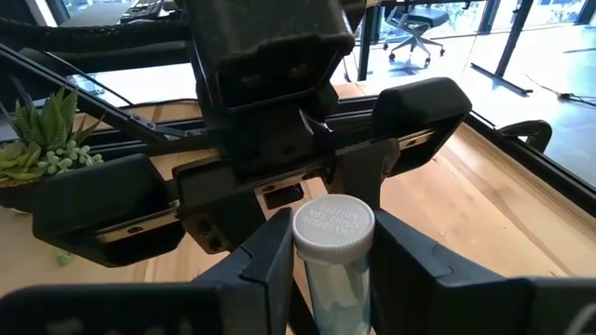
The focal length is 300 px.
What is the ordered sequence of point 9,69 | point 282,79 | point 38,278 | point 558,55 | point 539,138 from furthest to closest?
1. point 558,55
2. point 539,138
3. point 9,69
4. point 38,278
5. point 282,79

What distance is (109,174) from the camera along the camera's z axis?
111 mm

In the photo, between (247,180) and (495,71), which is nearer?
(247,180)

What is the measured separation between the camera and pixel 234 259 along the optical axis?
6.7cm

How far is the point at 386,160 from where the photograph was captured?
0.481 feet

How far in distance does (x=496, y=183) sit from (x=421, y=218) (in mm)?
132

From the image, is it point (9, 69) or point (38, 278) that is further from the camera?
point (9, 69)

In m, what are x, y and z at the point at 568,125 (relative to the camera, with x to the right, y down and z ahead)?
(1.904, -0.304, 2.152)

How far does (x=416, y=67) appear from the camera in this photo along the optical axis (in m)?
3.037

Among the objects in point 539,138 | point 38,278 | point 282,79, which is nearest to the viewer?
point 282,79

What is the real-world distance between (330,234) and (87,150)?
0.386 metres

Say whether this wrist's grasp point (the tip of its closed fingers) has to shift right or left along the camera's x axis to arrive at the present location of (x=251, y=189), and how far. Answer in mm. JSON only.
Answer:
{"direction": "left", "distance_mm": 32}

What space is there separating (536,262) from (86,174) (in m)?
0.380

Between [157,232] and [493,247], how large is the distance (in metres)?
0.326

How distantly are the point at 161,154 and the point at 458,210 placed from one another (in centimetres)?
41.8

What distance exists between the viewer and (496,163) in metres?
0.430

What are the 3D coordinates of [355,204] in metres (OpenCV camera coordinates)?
(0.017, 0.012, 0.101)

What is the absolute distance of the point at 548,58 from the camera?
3.184m

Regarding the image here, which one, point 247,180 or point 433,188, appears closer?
point 247,180

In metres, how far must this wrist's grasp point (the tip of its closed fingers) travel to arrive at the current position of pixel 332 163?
0.038

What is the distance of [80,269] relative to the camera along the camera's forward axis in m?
0.300

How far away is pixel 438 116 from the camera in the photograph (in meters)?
0.139

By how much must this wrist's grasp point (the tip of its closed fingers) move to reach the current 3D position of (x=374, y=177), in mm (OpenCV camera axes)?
(23, -14, 34)

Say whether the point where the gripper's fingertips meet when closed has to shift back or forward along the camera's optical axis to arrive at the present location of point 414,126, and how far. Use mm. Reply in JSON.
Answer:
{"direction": "forward", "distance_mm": 32}

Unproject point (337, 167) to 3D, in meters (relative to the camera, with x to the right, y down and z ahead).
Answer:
(0.015, 0.000, 0.139)

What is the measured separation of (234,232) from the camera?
127 millimetres

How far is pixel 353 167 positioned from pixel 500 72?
3.392 m
